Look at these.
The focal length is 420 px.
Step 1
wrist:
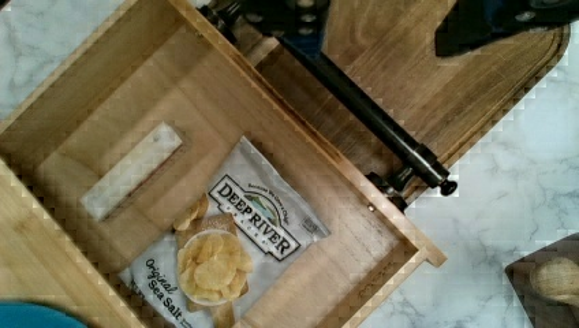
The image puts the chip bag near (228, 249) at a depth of 39.3cm.
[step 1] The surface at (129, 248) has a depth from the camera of 43.9cm.
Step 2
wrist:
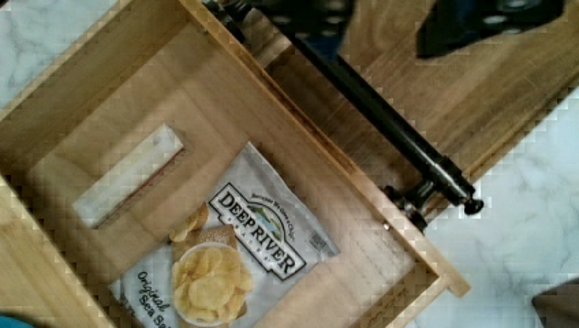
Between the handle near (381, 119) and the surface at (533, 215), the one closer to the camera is the handle near (381, 119).
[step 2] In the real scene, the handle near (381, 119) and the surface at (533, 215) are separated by 18.4cm, point to point.
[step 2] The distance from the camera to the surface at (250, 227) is 36.9cm.
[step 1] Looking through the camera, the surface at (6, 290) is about 34.3cm away.
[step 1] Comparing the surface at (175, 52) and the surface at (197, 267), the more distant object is the surface at (175, 52).
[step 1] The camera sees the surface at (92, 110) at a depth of 45.3cm.
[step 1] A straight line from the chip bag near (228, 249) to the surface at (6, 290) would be 18.3cm long.
